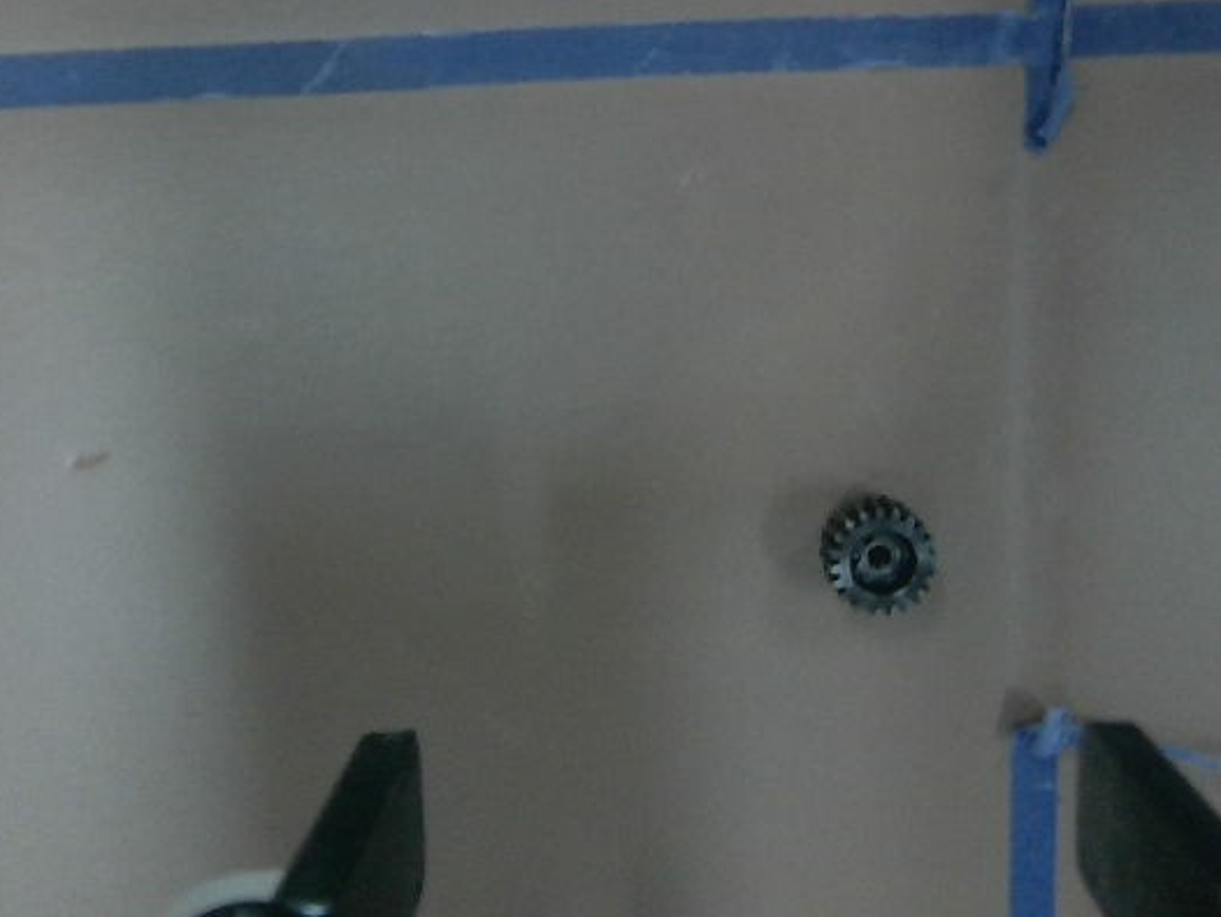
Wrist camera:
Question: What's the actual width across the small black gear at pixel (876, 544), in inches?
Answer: 0.9 inches

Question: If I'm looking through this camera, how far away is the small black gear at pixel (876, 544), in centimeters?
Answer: That's 21.5 centimeters.

